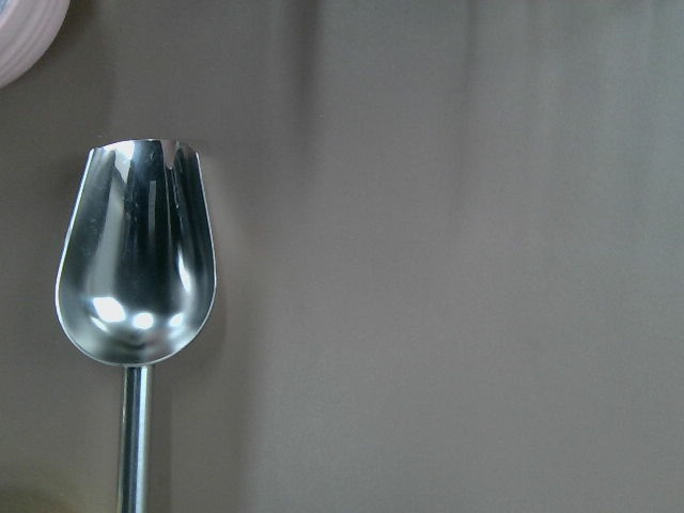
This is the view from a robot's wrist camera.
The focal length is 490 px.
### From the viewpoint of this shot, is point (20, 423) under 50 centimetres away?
yes

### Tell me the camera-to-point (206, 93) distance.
33.9 centimetres

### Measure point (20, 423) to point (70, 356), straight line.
6.0 centimetres

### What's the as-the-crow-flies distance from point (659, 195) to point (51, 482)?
48.0 centimetres

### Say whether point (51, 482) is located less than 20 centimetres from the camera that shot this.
no

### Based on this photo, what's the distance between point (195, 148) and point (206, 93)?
3.8 centimetres

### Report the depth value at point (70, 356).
34.7 centimetres

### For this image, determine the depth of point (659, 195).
35.2 centimetres

